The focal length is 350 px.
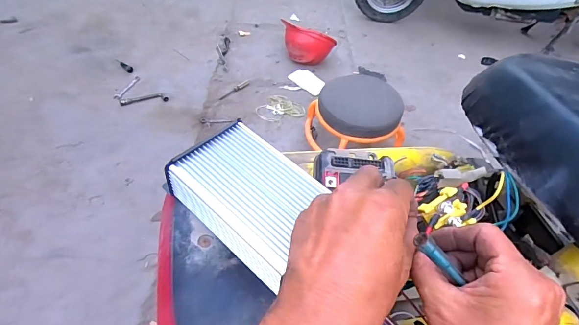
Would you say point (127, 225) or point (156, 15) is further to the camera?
point (156, 15)

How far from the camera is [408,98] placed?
1.502 m

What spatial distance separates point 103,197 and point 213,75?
2.222 ft

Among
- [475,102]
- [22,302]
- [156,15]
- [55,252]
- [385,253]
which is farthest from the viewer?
[156,15]

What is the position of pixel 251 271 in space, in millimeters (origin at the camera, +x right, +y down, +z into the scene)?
(-34, 98, 319)

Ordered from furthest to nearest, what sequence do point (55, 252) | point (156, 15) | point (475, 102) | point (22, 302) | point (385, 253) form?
point (156, 15) > point (55, 252) > point (22, 302) > point (475, 102) > point (385, 253)

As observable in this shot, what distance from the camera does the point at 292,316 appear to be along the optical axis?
8.38 inches

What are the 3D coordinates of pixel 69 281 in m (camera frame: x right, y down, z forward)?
(-0.545, 0.295, 0.878)

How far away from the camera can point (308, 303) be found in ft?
0.699

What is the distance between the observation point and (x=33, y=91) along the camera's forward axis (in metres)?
1.283

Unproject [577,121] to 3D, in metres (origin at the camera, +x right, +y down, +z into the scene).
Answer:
(0.242, -0.035, 0.298)

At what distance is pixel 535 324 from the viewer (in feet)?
0.704

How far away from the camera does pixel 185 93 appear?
136.5 cm

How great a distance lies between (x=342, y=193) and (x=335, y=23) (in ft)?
5.798

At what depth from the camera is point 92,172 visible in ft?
3.564

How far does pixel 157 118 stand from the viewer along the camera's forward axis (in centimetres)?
126.9

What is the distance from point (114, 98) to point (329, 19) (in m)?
1.125

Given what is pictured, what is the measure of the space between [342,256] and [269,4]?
1956 millimetres

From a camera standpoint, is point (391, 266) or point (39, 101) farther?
point (39, 101)

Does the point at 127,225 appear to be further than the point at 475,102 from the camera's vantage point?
Yes

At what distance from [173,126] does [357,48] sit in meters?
0.954

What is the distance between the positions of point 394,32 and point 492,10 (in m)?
0.435

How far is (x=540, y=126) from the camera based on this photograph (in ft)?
1.029
